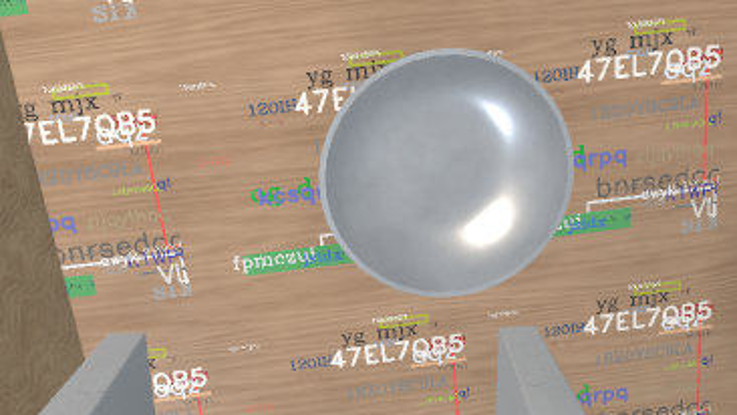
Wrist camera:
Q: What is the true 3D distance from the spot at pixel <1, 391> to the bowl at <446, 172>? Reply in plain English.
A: Between the spot at pixel <1, 391> and the bowl at <446, 172>, the distance is 73.8 centimeters.
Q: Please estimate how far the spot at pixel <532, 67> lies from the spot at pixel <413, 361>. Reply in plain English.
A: The actual distance between the spot at pixel <532, 67> and the spot at pixel <413, 361> is close to 18.6 centimeters.
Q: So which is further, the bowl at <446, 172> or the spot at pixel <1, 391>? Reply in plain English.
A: Of the bowl at <446, 172> and the spot at pixel <1, 391>, the more distant from the viewpoint is the spot at pixel <1, 391>.
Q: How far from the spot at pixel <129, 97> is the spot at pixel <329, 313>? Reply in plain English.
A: The distance of the spot at pixel <329, 313> from the spot at pixel <129, 97> is about 16.2 centimeters.
